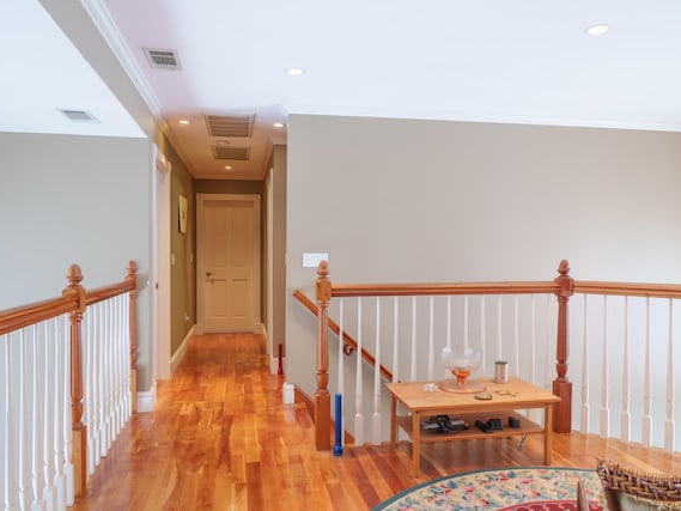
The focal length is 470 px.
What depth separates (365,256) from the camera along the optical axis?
3.97m

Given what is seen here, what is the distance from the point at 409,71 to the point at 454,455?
243cm

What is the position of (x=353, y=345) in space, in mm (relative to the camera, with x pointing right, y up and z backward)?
(105, -725, -3782)

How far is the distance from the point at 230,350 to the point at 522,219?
3.85 metres

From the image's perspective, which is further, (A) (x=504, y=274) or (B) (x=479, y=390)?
(A) (x=504, y=274)

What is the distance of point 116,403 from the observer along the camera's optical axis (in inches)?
119

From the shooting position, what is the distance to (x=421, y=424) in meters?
2.57

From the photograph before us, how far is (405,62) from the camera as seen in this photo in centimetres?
301

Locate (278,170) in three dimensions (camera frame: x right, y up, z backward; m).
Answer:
(-0.64, 0.87, -4.77)

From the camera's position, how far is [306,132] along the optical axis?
3866 mm

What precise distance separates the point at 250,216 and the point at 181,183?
1880 mm

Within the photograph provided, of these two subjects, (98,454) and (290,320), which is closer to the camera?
(98,454)

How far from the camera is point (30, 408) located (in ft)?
10.5

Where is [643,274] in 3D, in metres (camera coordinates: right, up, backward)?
(2.83, -0.18, -4.45)

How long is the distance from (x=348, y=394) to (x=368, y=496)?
170cm

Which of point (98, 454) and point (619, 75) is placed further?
point (619, 75)

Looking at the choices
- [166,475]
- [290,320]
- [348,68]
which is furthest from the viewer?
[290,320]

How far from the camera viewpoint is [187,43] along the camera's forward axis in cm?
269

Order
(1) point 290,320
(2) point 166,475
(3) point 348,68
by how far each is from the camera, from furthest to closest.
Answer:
(1) point 290,320, (3) point 348,68, (2) point 166,475

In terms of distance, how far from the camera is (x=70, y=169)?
344 centimetres

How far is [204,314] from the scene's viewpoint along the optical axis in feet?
23.9

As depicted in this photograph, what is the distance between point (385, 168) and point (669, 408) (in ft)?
8.36

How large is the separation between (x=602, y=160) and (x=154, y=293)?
13.8 ft
